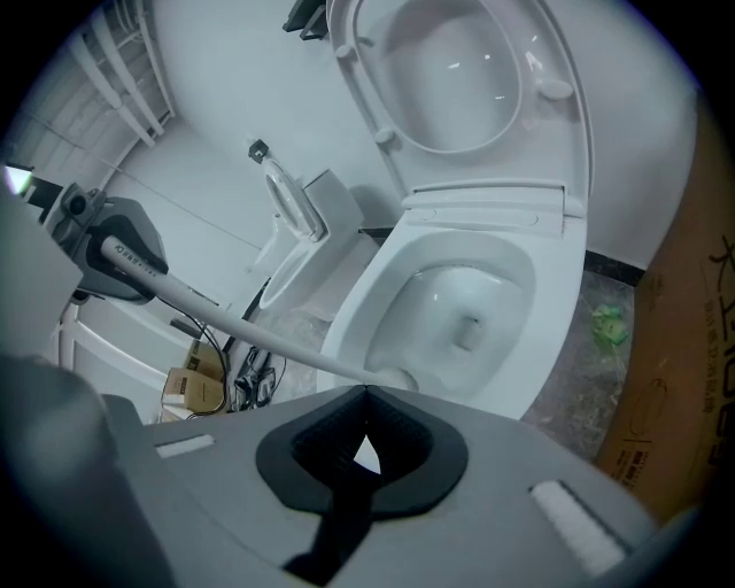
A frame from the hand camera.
how far is it the spot at (232, 160) to the spot at (362, 283)
a: 60 centimeters
b: 243 centimeters
c: 121 centimeters
d: 30 centimeters
-> b
closer one? the spot at (315, 314) / the handle at (231, 327)
a: the handle at (231, 327)
b: the spot at (315, 314)
-> a
How far does the spot at (362, 283) lie from the point of view of this shot?
a: 17 centimeters
b: 37 centimeters
-> b
what depth is the spot at (232, 160) at
a: 62 centimeters
b: 41 centimeters
c: 93 centimeters
d: 139 centimeters
-> d
Is the spot at (368, 362) less than 30 centimeters from the camera?
a: Yes
b: No
-> b
